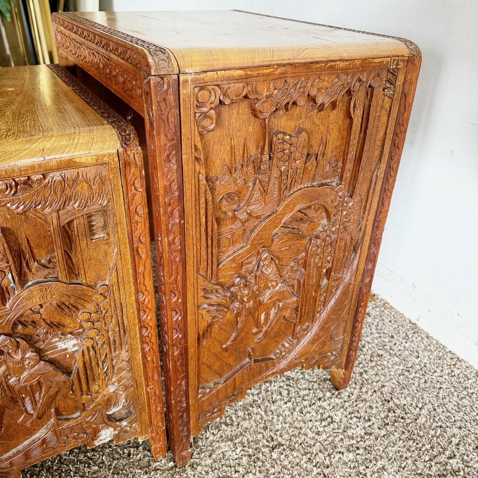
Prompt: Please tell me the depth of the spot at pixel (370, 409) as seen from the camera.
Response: Maybe 1185 millimeters.

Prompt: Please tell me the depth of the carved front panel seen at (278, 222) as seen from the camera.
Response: Maybe 954 millimeters.

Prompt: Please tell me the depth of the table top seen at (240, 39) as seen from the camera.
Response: Maybe 874 millimeters.

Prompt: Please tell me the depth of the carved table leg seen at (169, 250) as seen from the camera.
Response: Maybe 869 millimeters.

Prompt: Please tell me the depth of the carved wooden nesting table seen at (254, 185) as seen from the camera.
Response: Maybe 901 millimeters.

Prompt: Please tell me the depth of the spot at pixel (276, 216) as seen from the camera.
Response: Maybe 945 millimeters.

